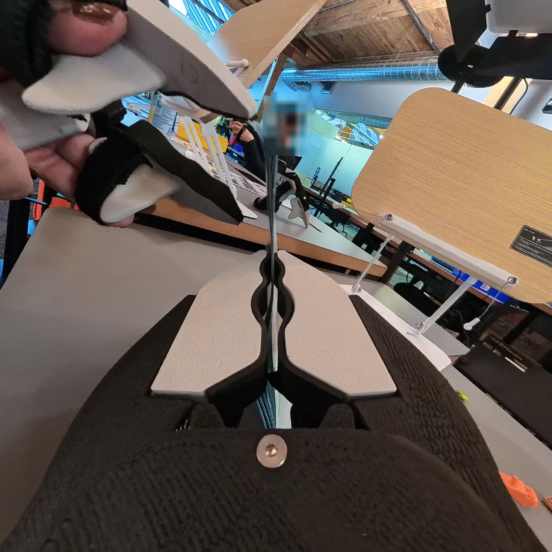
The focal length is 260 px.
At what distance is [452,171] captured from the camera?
405 mm

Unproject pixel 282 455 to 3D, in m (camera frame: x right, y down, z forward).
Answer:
(0.001, 0.035, 0.052)

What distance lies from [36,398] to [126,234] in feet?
0.782

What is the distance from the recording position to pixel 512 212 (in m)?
0.389

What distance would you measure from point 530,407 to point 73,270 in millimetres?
688

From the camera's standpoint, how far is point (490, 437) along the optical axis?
317 millimetres

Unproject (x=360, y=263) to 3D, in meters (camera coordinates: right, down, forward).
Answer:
(0.216, -0.032, 0.669)

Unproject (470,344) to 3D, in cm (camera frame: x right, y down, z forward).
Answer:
(109.5, 38.5, 149.2)

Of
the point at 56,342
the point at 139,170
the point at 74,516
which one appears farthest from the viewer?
the point at 56,342

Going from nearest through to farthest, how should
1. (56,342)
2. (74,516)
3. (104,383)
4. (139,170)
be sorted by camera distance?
(74,516) → (104,383) → (139,170) → (56,342)

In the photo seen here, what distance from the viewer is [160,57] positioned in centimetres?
9.5

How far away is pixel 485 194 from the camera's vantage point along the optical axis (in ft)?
1.298

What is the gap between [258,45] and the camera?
0.341 metres

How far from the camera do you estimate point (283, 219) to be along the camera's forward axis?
667 mm

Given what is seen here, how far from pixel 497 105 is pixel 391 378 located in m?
0.838

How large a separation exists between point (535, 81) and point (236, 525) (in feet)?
16.040

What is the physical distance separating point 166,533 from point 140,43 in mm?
141

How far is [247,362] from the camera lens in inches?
2.83

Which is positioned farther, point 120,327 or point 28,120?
point 120,327

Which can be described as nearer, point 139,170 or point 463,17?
point 139,170

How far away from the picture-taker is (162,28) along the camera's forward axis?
0.287 feet

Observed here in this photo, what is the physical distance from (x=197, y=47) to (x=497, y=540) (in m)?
0.144

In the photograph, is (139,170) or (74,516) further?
(139,170)
